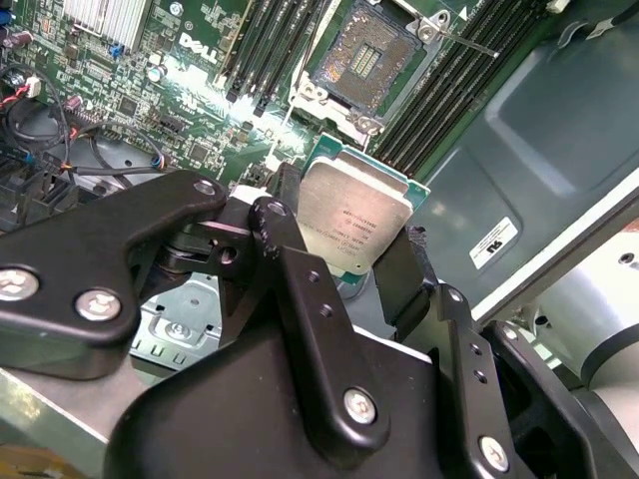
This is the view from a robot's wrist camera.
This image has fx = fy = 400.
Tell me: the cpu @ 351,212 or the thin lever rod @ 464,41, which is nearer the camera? cpu
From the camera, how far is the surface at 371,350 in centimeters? 8.7
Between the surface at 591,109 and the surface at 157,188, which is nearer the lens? surface at 157,188
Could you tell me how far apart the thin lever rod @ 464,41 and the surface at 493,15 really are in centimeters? 2.3
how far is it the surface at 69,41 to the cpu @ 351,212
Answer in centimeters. 24.5
